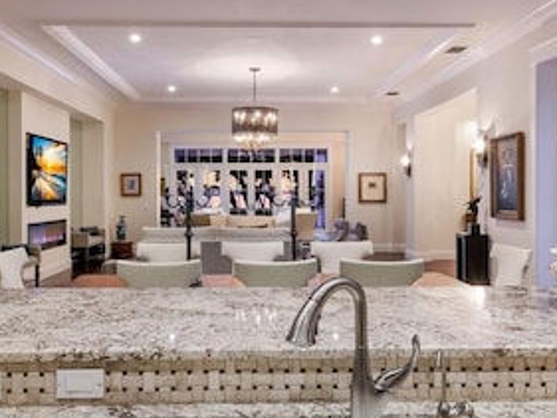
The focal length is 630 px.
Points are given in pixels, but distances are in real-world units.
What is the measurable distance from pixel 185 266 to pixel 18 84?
12.9 feet

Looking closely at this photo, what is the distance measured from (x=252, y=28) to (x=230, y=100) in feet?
15.7

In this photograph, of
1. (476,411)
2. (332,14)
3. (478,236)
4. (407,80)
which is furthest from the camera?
(407,80)

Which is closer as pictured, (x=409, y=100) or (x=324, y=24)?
(x=324, y=24)

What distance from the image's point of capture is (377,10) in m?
5.47

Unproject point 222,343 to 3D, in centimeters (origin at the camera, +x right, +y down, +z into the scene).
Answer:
(-12, 30, 142)

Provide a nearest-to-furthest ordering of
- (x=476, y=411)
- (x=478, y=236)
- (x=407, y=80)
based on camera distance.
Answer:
(x=476, y=411)
(x=478, y=236)
(x=407, y=80)

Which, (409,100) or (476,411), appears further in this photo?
(409,100)

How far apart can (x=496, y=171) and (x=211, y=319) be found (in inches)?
215

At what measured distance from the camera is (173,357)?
1363mm

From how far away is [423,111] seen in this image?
9.31m

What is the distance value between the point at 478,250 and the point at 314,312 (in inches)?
226

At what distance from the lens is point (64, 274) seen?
28.1ft

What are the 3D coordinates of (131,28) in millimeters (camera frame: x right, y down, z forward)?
(-1422, -1749, 5973)

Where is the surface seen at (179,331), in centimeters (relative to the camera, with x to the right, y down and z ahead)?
(-24, 29, 153)

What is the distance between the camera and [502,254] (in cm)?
445

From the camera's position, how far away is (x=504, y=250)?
4.42 metres

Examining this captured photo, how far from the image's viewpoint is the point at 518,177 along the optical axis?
5.90m

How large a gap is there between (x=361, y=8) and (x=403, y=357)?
4541 millimetres

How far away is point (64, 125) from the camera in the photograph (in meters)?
8.79

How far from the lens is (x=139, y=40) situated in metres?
6.55

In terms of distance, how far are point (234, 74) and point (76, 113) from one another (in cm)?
255

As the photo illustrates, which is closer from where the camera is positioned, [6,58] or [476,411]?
[476,411]
